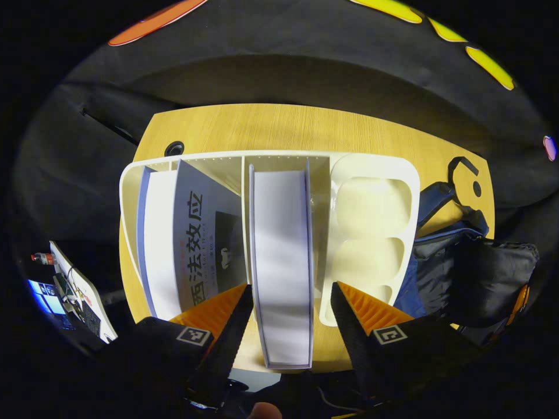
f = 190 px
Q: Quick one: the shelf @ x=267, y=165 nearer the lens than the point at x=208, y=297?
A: No.
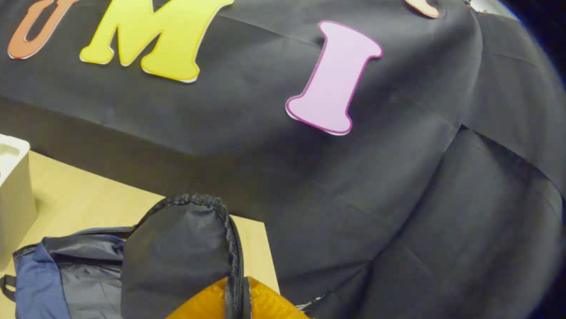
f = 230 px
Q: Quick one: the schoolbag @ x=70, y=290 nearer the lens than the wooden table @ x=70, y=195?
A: Yes.
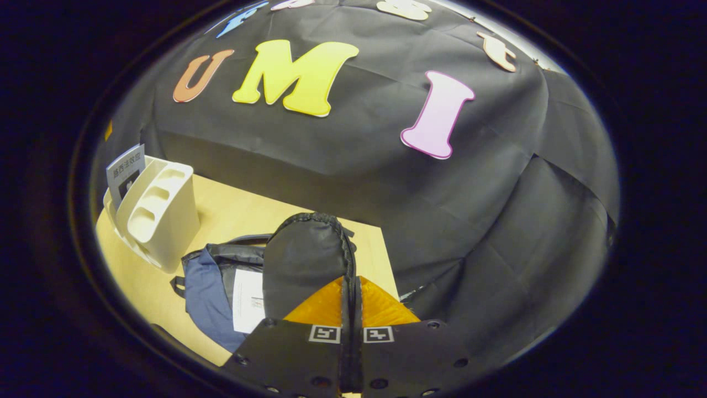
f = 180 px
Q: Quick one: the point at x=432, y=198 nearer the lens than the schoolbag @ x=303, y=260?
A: No.
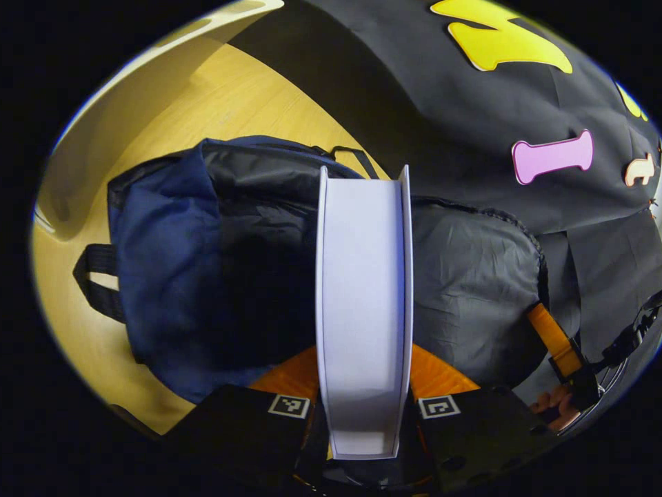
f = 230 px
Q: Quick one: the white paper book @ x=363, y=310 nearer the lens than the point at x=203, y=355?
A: Yes.
